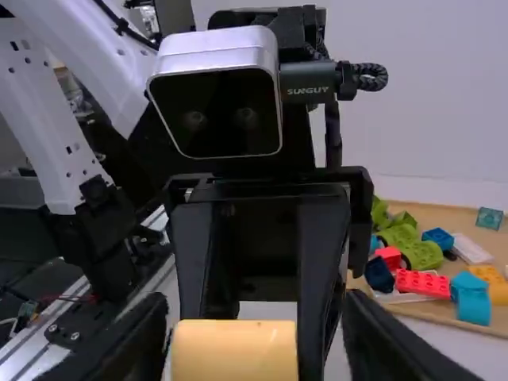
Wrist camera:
What's the z-distance of the light-blue block @ [474, 307] from the camera? (in cm) Seen from the camera, the light-blue block @ [474, 307] lies at a depth of 37.0cm.
I need the length of the light-blue block @ [474, 307]. (in cm) Physically, the light-blue block @ [474, 307] is about 6.4cm in length.
The red studded brick @ [421, 282] to the light-blue block @ [474, 307], how far? (in cm) Measured in 3D, the distance from the red studded brick @ [421, 282] to the light-blue block @ [474, 307] is 6.1cm.
